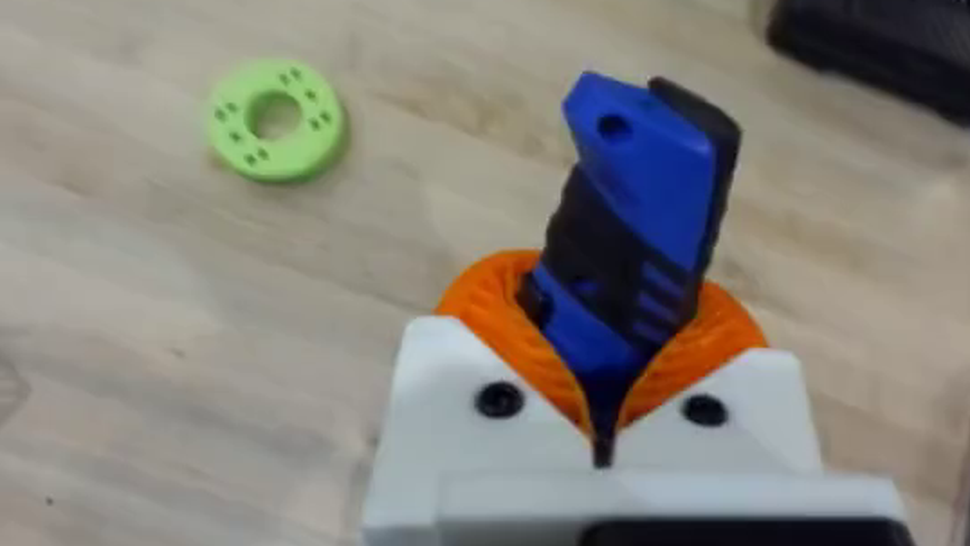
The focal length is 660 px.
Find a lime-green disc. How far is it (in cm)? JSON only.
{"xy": [289, 157], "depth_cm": 45.0}
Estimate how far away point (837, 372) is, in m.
0.50
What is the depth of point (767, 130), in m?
0.54
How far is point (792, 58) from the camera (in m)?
0.56
